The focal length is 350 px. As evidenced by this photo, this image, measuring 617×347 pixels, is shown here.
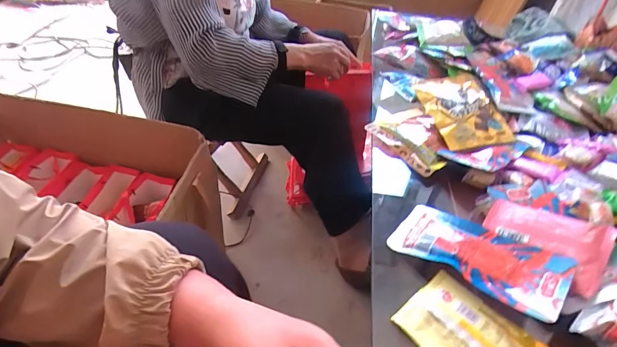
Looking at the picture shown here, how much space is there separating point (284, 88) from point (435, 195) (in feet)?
1.331

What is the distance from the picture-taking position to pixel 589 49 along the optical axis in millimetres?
964

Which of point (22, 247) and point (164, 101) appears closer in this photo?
point (22, 247)

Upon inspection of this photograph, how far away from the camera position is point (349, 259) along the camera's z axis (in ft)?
2.880

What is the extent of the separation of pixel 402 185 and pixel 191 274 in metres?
0.920

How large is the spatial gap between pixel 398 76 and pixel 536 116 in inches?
11.26

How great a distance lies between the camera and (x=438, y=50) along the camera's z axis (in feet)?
2.680

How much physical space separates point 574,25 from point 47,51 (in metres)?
2.453

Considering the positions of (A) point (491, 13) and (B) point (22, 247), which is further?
(A) point (491, 13)

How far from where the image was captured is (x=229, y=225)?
1.073m

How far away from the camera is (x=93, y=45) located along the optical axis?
1.858 meters

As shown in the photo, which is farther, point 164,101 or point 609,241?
point 164,101

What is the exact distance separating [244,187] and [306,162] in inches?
11.43

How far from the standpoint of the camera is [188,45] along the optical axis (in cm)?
72.6

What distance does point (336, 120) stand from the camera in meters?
0.885

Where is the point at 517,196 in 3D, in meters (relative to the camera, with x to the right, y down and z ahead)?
(0.312, 0.035, 0.522)

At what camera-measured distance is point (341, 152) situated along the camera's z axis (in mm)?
969

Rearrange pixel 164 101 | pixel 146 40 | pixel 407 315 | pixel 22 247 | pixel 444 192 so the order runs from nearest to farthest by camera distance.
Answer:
pixel 22 247 < pixel 407 315 < pixel 444 192 < pixel 146 40 < pixel 164 101

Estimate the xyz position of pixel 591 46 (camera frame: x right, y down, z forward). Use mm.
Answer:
(786, -352, 966)

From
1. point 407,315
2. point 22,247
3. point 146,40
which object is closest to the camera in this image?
point 22,247

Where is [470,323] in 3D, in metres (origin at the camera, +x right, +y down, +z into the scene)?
(0.179, 0.166, 0.386)

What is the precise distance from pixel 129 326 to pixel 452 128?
57.2 centimetres

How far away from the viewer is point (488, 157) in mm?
593
